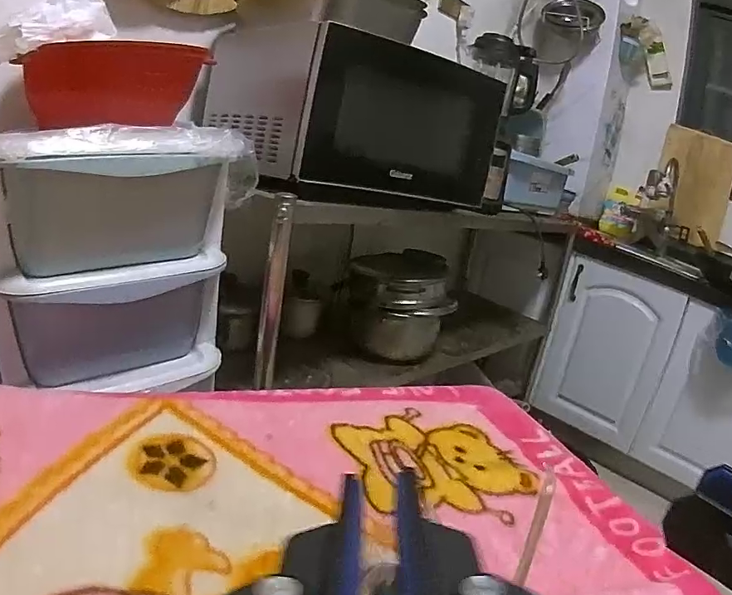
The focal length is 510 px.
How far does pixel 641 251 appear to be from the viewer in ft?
5.240

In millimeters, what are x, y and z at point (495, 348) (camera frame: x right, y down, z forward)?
(359, 135, 1383)

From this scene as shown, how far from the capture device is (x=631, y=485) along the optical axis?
4.932 ft

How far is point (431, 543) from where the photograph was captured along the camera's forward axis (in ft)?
0.279

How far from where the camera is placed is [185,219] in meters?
0.660

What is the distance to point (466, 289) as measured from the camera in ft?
6.129

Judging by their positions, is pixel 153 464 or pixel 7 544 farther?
pixel 153 464

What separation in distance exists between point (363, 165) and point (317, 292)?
42.1 cm

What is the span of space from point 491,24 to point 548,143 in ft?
1.774

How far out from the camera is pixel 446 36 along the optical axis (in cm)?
140.7

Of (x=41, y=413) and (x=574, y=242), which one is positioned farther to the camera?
(x=574, y=242)

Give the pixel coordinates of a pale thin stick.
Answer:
[534,528]

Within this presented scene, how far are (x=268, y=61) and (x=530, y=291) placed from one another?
1235mm

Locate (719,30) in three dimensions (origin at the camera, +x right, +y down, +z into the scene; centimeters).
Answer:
(156.7, -128.8, 167.4)

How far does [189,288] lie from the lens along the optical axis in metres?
0.719

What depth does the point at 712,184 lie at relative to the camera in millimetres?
1653

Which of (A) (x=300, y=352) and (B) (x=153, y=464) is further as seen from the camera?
(A) (x=300, y=352)

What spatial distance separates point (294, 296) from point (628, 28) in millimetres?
1721
